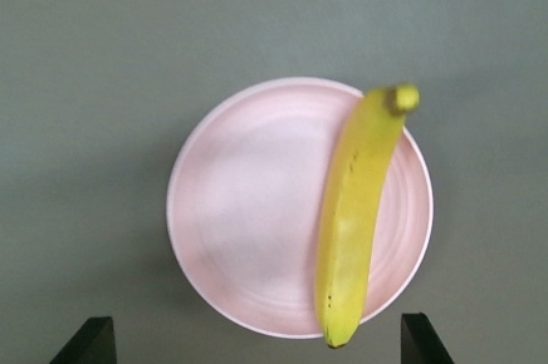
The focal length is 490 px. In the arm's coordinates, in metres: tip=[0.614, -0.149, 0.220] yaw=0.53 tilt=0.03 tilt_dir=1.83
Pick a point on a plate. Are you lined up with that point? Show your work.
Plate: at (244, 210)
Spot straight below the gripper: (272, 201)
Error right in the image: about -0.021 m
Error up in the image: about -0.006 m
Image right, in the arm's axes = (cos(yaw), sin(yaw)) = (cos(0.53), sin(0.53)) = (0.863, 0.506)
Image up, in the arm's axes = (-sin(yaw), cos(yaw)) = (-0.506, 0.863)
Move = error right * image right + error up * image up = -0.021 * (0.863, 0.506) + (-0.006) * (-0.506, 0.863) = (-0.015, -0.016) m
Target = tip + move = (0.614, -0.149) + (-0.015, -0.016) = (0.599, -0.165) m
Distance to move = sqrt((-0.015)^2 + (-0.016)^2) = 0.022 m
Lined up (within 0.02 m)? 0.022 >= 0.02, so no
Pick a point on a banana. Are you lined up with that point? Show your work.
Banana: at (357, 215)
Spot straight below the gripper: (272, 201)
Error right in the image: about 0.061 m
Error up in the image: about -0.003 m
Image right, in the arm's axes = (cos(yaw), sin(yaw)) = (cos(0.53), sin(0.53)) = (0.863, 0.506)
Image up, in the arm's axes = (-sin(yaw), cos(yaw)) = (-0.506, 0.863)
Move = error right * image right + error up * image up = 0.061 * (0.863, 0.506) + (-0.003) * (-0.506, 0.863) = (0.054, 0.028) m
Target = tip + move = (0.614, -0.149) + (0.054, 0.028) = (0.668, -0.121) m
Distance to move = sqrt(0.054^2 + 0.028^2) = 0.061 m
Lined up (within 0.02 m)? 0.061 >= 0.02, so no
